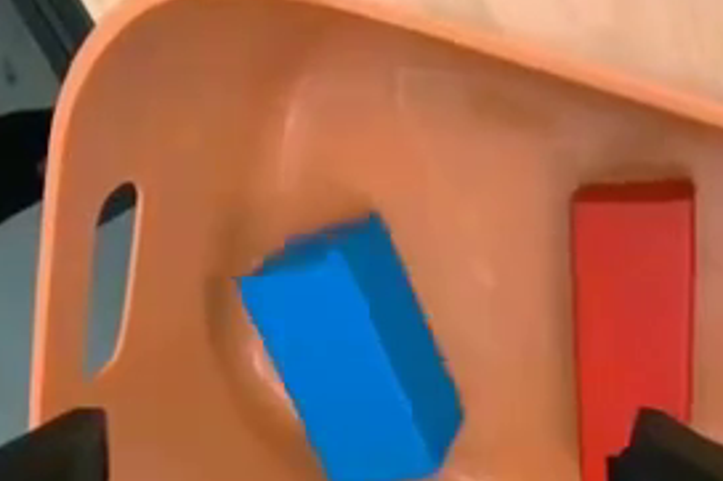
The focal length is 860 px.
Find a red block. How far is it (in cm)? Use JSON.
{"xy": [633, 328], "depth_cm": 18.8}
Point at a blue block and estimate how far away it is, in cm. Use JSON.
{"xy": [352, 349], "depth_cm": 20.1}
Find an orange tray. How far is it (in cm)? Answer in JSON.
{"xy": [232, 102], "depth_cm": 19.4}
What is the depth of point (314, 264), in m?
0.195
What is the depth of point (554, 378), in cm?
21.6
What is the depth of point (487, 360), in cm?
22.1
